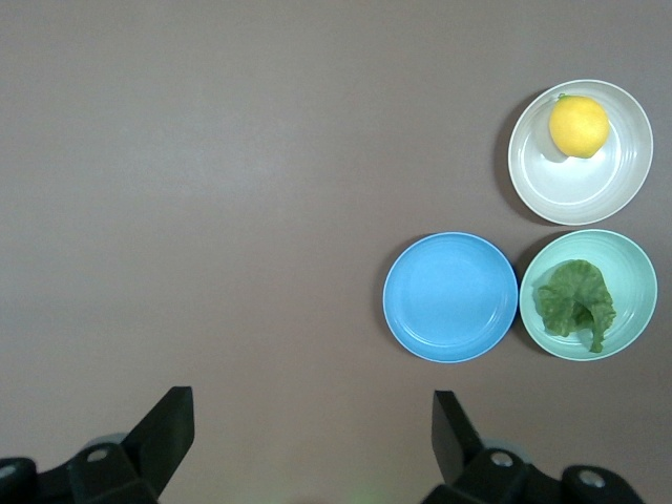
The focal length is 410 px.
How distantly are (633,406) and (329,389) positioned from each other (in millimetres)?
484

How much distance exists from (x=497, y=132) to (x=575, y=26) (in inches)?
6.86

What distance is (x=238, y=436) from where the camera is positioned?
66.9 cm

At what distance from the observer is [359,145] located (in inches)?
23.39

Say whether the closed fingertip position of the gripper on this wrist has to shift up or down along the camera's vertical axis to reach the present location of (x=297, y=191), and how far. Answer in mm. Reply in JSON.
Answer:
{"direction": "up", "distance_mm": 159}

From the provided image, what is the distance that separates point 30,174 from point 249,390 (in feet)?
1.552

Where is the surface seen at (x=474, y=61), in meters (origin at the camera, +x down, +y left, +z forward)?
(-0.276, -0.191, 0.571)

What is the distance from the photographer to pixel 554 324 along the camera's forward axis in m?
0.613

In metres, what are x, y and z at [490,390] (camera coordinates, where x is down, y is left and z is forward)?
(0.212, -0.241, 0.644)

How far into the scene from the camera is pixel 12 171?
2.020 ft

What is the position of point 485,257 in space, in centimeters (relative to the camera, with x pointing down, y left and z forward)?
(0.2, -21.6, 60.1)

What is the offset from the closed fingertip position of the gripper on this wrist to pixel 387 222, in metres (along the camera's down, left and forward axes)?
(-0.114, -0.083, 0.445)

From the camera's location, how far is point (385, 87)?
581 millimetres

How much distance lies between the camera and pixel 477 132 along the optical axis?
0.586m

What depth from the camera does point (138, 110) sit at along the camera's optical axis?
1.956 ft

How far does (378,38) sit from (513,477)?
59.6cm

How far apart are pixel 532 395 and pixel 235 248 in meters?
0.522

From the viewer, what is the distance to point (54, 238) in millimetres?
629

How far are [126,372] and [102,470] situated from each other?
0.640 meters

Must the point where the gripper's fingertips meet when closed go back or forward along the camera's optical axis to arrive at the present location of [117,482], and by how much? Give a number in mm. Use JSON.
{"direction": "back", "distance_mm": 65}

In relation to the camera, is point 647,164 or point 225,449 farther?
point 225,449

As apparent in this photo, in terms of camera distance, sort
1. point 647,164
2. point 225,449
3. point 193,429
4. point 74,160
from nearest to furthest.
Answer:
point 193,429 → point 647,164 → point 74,160 → point 225,449

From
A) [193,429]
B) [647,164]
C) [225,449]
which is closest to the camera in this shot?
[193,429]

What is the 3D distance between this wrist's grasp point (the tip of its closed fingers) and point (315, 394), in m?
0.516

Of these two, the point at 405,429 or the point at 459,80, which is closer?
the point at 459,80

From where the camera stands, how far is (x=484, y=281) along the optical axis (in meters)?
0.610

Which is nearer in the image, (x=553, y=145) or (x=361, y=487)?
(x=553, y=145)
